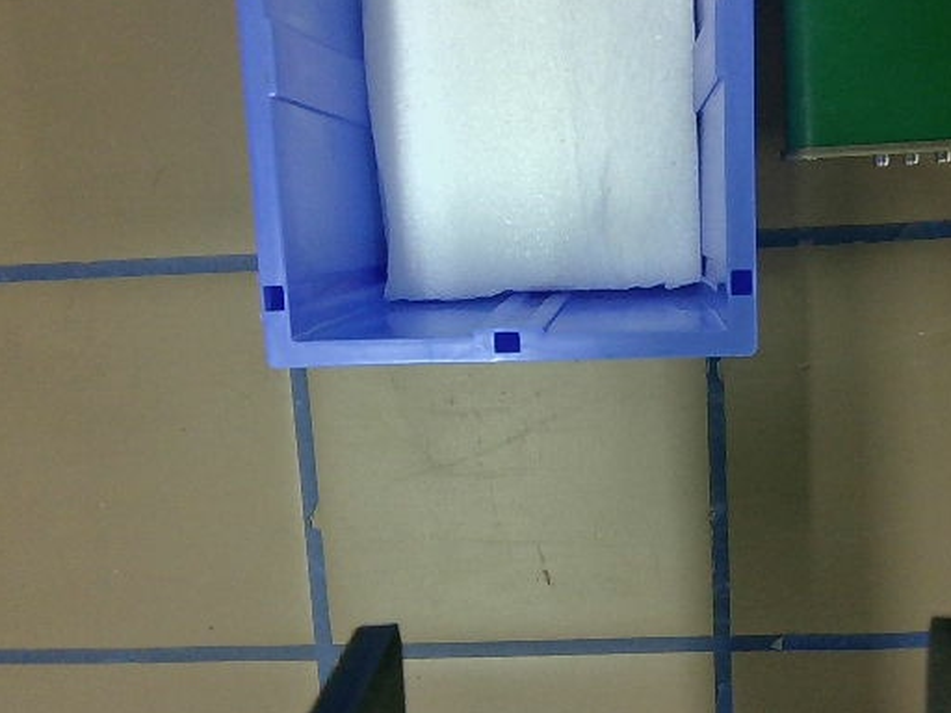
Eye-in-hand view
Along the gripper's forward direction, how far do the fingertips have left to the white foam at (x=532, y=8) (cm)?
29.4

For the next grasp on the white foam, shift left or shift right?
left

